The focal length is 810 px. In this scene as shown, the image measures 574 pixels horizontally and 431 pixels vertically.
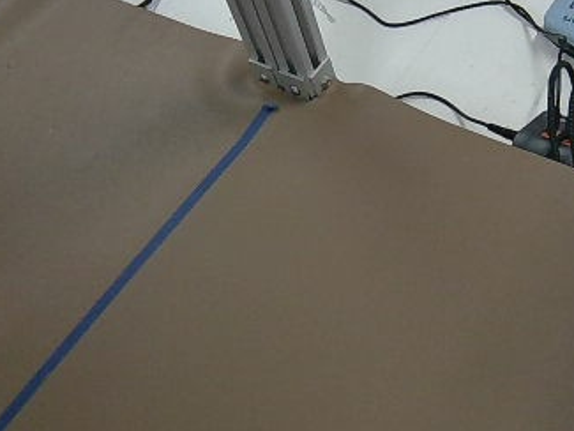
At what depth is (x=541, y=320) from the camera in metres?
0.507

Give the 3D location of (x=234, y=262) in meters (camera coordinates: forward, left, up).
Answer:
(0.599, 0.038, -0.034)

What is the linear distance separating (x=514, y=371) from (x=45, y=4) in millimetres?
605

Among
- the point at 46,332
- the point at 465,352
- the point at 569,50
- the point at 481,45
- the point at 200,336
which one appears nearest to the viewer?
the point at 465,352

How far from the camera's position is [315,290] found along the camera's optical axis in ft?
1.857

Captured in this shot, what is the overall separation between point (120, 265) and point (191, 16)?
0.418m

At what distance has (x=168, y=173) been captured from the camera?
666 millimetres

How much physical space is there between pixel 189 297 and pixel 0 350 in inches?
5.58

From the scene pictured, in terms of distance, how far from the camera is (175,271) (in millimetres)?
609

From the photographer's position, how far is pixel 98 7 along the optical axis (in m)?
0.819

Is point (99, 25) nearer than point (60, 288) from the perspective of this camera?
No

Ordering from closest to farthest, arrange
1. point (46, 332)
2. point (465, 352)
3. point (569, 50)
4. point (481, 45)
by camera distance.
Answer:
point (465, 352) < point (46, 332) < point (569, 50) < point (481, 45)

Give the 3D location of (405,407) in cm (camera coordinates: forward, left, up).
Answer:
(50.1, -7.3, -11.8)

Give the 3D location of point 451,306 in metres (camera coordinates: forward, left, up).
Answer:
(0.531, -0.108, -0.060)

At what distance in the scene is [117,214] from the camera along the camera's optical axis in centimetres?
65.7

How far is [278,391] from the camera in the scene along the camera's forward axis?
0.532 metres

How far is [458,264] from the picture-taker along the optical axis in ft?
1.793

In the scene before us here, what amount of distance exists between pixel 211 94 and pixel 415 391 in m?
0.325

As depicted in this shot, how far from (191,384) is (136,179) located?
0.193 metres

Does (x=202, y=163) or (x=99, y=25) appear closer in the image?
(x=202, y=163)

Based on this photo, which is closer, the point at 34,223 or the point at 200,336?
the point at 200,336

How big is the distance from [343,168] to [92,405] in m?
0.242

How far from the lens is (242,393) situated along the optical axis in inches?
21.20
